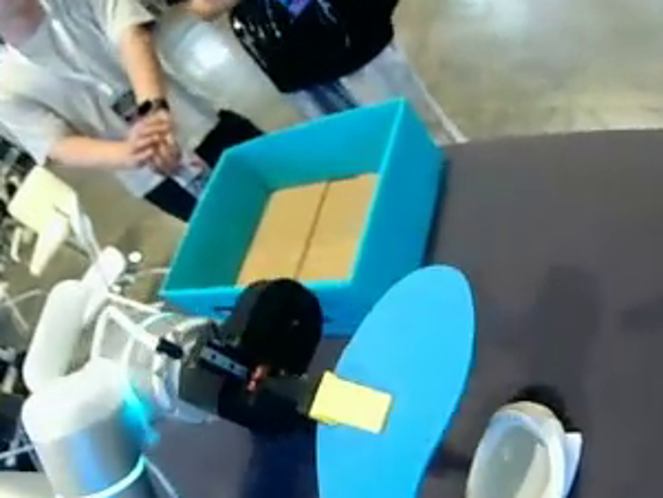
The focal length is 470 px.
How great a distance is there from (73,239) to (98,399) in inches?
100.62

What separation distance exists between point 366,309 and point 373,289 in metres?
0.027

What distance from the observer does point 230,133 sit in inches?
49.71

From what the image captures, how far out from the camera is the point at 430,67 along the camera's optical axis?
2324 mm

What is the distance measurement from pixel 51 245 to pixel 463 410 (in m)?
2.822

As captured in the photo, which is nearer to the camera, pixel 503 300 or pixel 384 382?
pixel 384 382

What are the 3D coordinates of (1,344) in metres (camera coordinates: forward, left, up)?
(2.931, 2.620, -0.575)

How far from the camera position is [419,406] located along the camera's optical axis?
0.744ft

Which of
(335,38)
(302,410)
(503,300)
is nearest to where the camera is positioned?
(302,410)

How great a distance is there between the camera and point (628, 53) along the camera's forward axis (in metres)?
1.669

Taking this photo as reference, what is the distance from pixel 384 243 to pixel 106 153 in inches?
28.48

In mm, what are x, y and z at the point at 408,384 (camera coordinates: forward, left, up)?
(240, -42, -73)

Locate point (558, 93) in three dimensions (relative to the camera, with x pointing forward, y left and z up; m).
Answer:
(1.751, -0.934, 0.715)

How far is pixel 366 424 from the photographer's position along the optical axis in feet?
0.757

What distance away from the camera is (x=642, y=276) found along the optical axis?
1.458ft

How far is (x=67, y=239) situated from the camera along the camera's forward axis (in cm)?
252.5

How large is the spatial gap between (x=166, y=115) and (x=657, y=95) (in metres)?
1.757

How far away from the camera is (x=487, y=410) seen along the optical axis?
464 millimetres

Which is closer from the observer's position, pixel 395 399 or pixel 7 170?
pixel 395 399

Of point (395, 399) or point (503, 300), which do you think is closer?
point (395, 399)

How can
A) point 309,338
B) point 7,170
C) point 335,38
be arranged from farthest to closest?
point 7,170 → point 335,38 → point 309,338

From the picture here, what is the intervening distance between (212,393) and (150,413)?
0.108m

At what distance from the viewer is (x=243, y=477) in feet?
1.961
